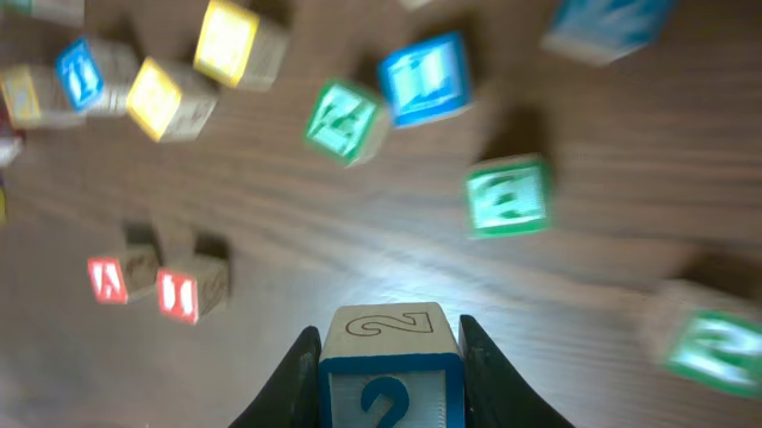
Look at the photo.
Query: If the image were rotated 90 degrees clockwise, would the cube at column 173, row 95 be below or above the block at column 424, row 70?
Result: above
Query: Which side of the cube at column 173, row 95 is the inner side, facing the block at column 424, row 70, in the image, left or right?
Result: right
